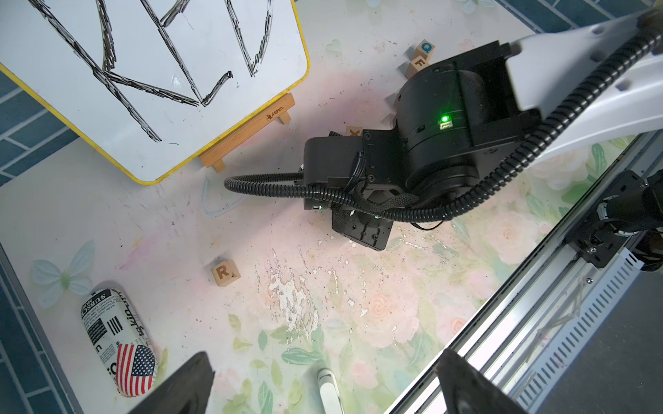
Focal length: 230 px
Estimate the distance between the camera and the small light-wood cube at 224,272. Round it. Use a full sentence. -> The camera is 14 inches from the small light-wood cube at 224,272.
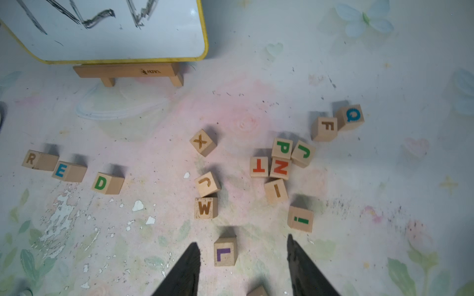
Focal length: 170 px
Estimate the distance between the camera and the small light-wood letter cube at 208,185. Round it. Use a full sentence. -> The camera is 10 inches from the small light-wood letter cube at 208,185.
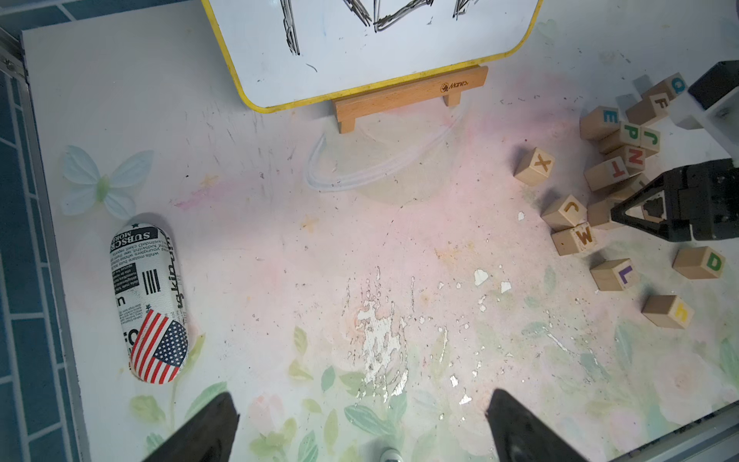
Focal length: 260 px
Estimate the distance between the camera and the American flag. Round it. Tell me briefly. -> The camera is 10 inches from the American flag.
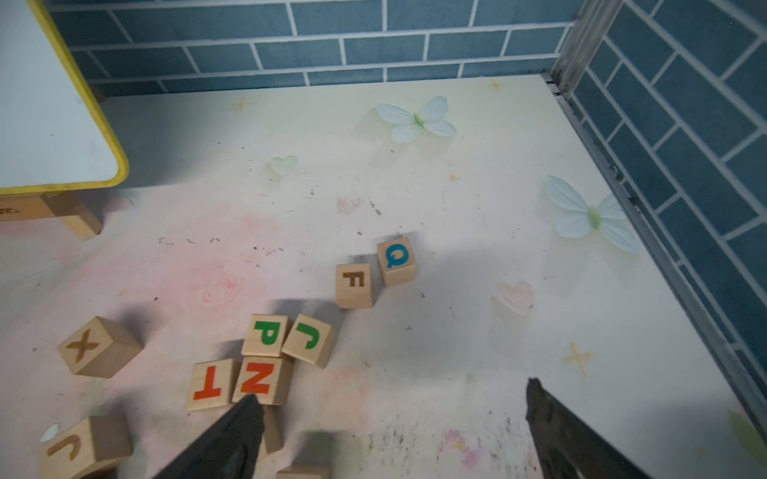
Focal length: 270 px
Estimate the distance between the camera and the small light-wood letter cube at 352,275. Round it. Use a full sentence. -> The camera is 9 inches from the small light-wood letter cube at 352,275.
